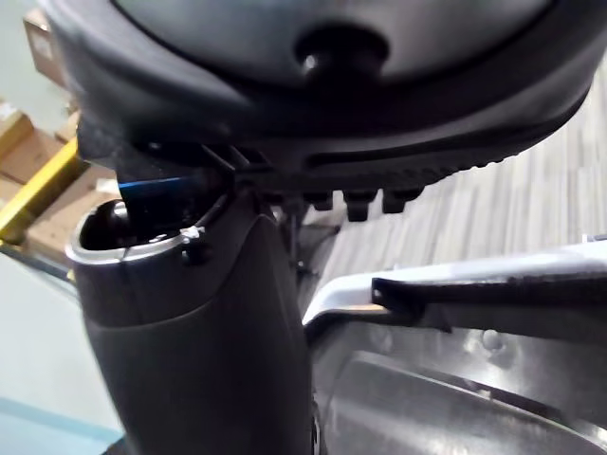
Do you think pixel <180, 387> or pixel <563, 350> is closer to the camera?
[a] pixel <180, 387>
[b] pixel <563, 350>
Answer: a
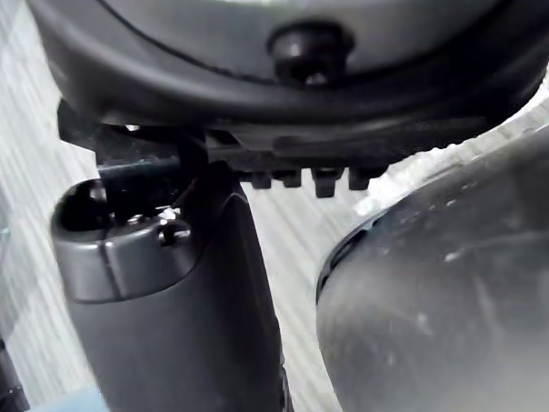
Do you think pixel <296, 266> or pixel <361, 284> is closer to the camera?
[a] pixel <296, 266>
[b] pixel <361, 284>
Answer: b
